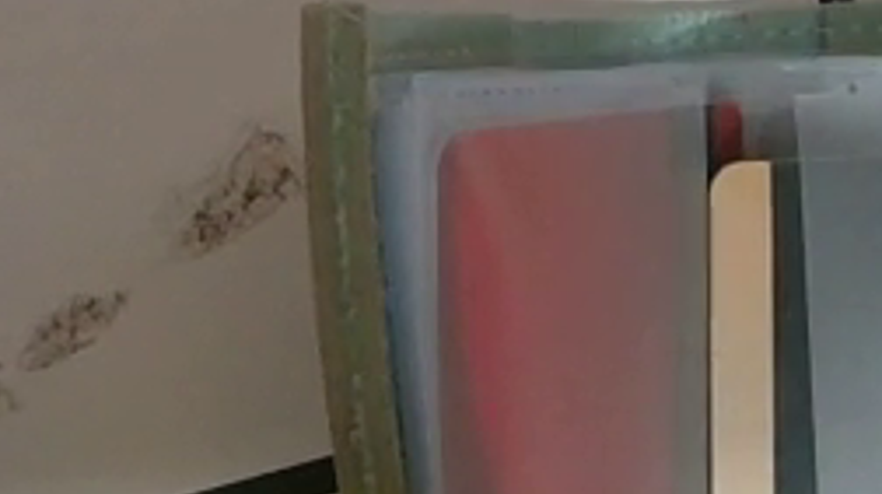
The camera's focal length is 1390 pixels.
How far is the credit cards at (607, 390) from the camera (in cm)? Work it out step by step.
Actual span ~ 2.5 cm
Edge pixels: (442, 390), (708, 390)
Span in the image = 708 - 442 = 266 px
Distance = focal length * actual span / span in the image = 1390 * 2.5 / 266 = 13.1 cm
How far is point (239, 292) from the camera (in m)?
0.137
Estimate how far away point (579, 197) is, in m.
0.129
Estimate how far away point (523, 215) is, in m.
0.128
